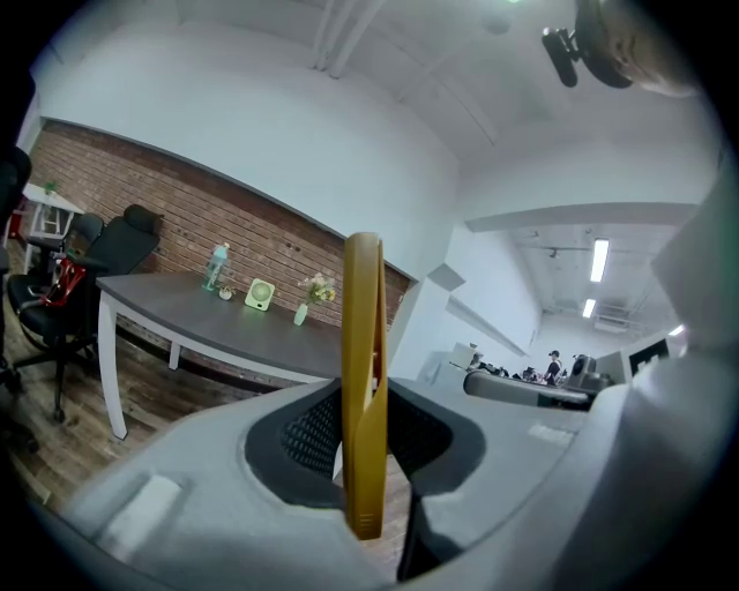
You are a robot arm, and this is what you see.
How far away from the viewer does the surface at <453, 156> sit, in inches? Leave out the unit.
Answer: 66
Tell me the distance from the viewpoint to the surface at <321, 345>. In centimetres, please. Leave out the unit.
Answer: 83
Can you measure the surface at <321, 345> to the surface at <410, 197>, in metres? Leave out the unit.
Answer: 1.43
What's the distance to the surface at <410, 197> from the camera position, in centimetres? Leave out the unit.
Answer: 145
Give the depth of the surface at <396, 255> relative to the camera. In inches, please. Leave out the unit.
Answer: 57
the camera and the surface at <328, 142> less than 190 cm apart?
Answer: Yes
